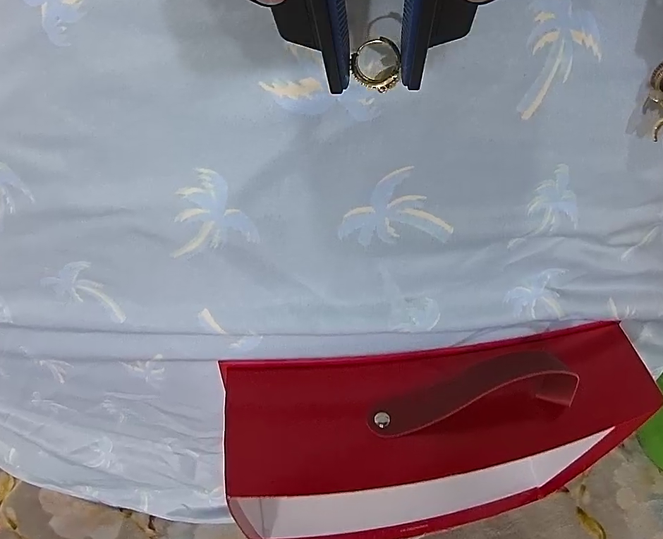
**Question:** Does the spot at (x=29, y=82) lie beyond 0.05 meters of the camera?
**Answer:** Yes

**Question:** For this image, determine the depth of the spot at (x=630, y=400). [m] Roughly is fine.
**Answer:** 0.26 meters

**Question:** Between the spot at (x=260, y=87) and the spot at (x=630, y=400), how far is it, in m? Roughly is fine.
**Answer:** 0.32 meters

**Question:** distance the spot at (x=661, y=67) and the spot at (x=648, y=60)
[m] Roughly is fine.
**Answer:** 0.01 meters

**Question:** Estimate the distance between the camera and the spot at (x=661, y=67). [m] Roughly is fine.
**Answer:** 0.14 meters

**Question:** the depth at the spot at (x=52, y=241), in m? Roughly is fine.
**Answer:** 0.18 meters

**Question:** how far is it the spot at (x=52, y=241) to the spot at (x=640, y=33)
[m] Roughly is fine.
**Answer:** 0.28 meters

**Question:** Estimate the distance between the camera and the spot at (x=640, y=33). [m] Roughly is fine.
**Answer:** 0.12 meters

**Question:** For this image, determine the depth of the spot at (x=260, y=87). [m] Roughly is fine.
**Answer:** 0.14 meters

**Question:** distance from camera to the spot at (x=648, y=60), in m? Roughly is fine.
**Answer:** 0.13 meters

